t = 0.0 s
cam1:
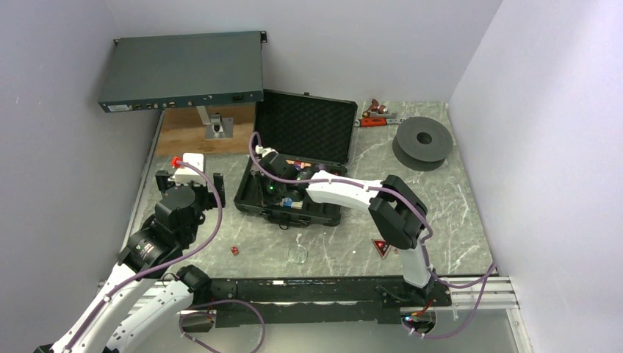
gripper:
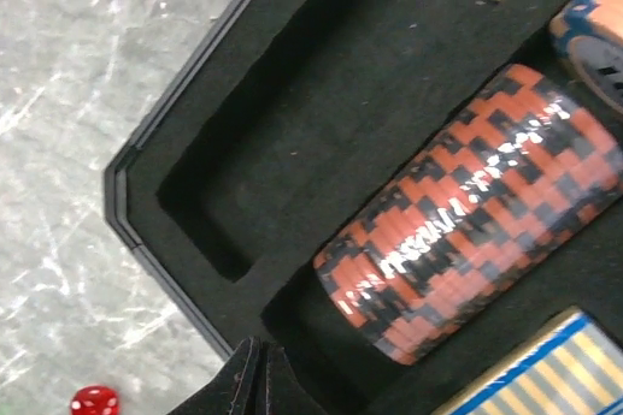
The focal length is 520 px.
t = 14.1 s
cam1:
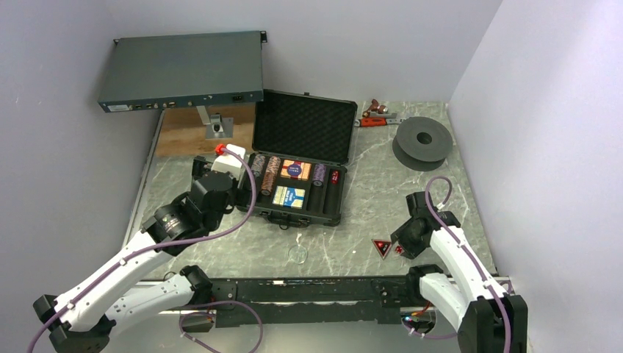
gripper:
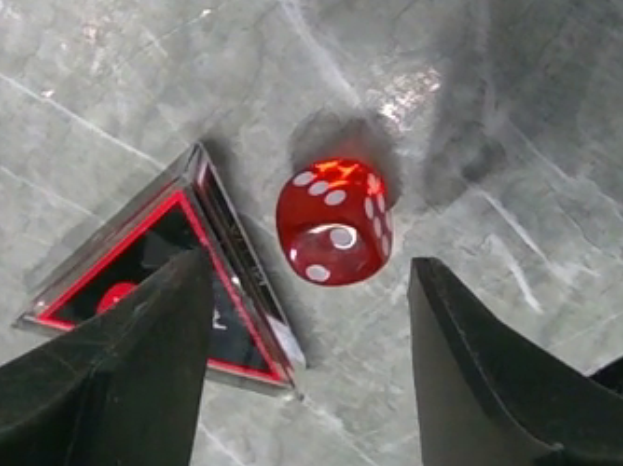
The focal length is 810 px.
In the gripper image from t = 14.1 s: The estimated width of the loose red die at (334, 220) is 0.8 inches.
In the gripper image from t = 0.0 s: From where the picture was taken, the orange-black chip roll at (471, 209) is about 4.5 inches away.
